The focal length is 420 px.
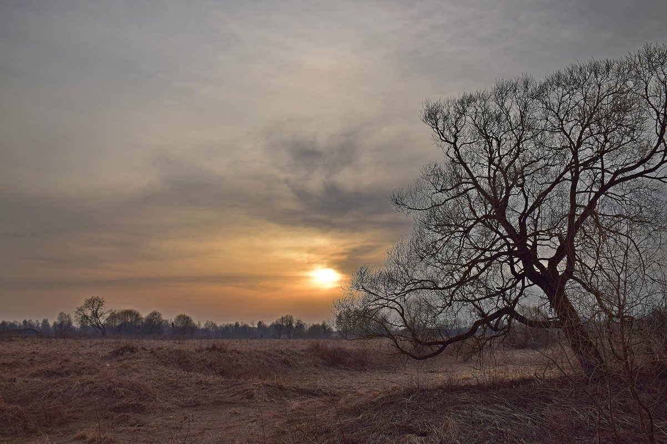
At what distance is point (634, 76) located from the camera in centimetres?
992

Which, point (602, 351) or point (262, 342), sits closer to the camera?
point (602, 351)

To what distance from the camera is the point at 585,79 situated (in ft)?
34.3

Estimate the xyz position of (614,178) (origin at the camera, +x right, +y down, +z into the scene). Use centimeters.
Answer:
(641, -100, 952)

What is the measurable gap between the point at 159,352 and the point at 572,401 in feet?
67.6

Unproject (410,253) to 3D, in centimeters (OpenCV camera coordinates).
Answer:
(212, 86, 1152)

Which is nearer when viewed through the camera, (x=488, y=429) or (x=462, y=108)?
(x=488, y=429)

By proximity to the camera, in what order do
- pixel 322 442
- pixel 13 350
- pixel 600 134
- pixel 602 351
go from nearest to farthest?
pixel 602 351, pixel 322 442, pixel 600 134, pixel 13 350

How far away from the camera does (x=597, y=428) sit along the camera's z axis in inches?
216

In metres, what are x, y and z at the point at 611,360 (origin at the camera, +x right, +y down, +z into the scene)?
(3.96, 1.98, 5.95)

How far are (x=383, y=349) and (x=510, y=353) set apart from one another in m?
4.45

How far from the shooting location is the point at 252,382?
1631cm

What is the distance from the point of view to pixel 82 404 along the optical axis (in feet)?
42.1

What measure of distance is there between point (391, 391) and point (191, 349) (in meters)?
18.2

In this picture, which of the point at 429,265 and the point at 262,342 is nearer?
the point at 429,265

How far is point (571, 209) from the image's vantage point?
9.59 metres

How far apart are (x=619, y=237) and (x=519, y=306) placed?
14.2ft

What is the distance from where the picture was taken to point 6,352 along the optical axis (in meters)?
22.4

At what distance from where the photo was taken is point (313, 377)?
2458 centimetres

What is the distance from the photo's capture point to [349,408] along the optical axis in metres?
11.3

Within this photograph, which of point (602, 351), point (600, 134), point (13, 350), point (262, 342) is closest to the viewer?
point (602, 351)

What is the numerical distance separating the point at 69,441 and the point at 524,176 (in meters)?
12.8

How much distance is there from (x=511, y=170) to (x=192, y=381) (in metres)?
14.3
